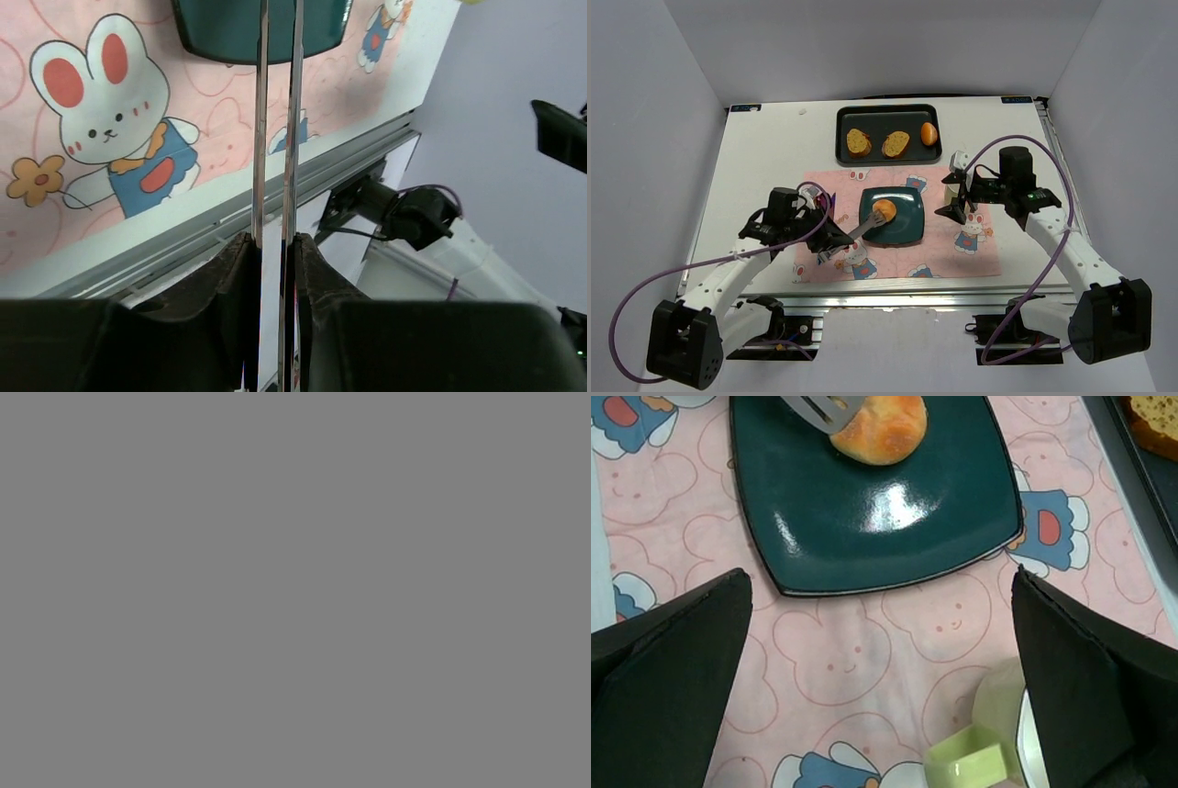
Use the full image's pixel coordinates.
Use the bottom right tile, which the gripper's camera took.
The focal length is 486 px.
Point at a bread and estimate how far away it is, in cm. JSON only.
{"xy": [880, 416], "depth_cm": 31.0}
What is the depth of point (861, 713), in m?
0.301
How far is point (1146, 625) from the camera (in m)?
0.341
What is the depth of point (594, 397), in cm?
33.9
